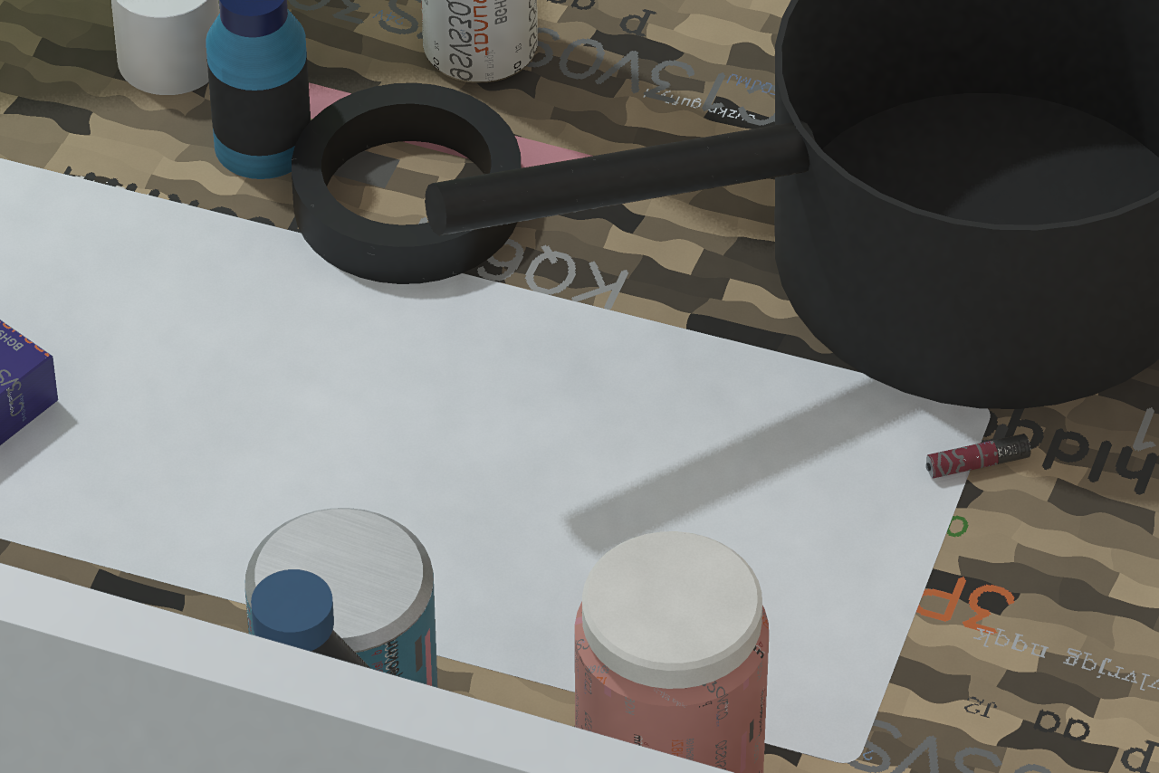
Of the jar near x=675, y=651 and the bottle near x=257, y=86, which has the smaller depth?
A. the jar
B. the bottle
A
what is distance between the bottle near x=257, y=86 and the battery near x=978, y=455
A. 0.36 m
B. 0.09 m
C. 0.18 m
A
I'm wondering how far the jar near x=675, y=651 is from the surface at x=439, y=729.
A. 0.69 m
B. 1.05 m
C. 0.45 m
C
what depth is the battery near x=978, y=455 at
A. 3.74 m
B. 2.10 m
B
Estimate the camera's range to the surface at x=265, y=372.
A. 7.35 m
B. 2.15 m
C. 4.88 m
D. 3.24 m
B
